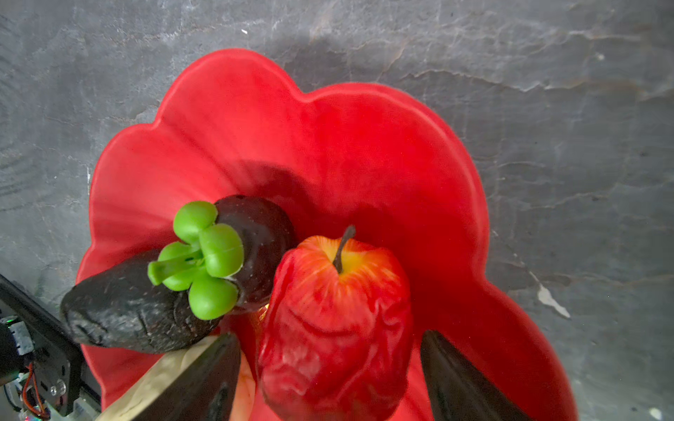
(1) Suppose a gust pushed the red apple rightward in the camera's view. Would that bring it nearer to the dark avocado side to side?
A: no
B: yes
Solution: A
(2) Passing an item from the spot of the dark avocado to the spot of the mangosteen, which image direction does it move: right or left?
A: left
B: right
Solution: B
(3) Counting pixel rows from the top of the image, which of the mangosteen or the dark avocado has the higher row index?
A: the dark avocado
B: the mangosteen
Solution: A
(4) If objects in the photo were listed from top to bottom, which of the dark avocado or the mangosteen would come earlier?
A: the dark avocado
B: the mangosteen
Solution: B
